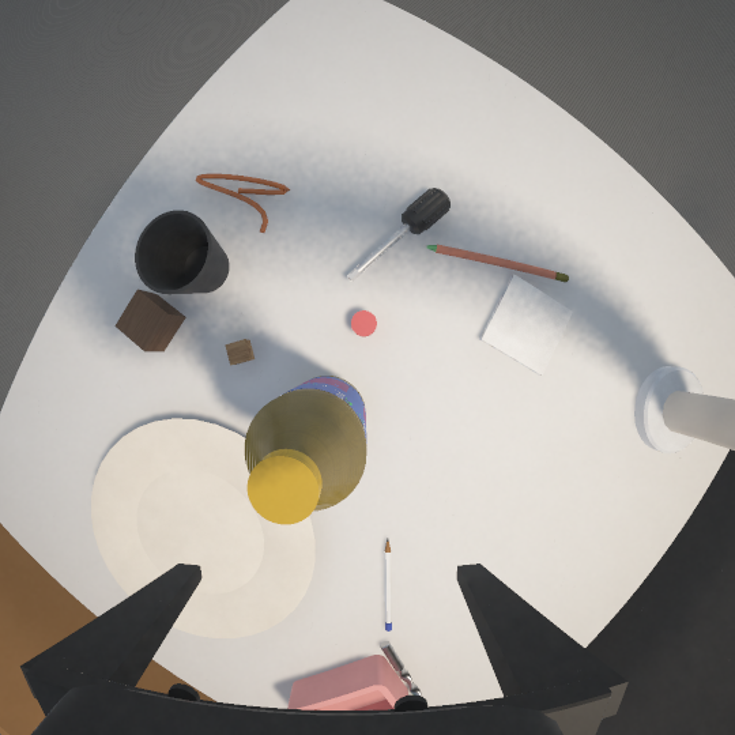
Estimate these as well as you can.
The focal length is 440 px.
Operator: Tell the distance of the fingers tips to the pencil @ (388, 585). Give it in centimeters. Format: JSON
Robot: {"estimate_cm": 31.2}
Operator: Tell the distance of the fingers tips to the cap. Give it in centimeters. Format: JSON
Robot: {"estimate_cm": 27.0}
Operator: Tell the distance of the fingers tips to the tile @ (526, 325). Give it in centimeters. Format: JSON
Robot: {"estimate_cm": 31.9}
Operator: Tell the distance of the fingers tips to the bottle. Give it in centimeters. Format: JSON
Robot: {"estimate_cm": 9.3}
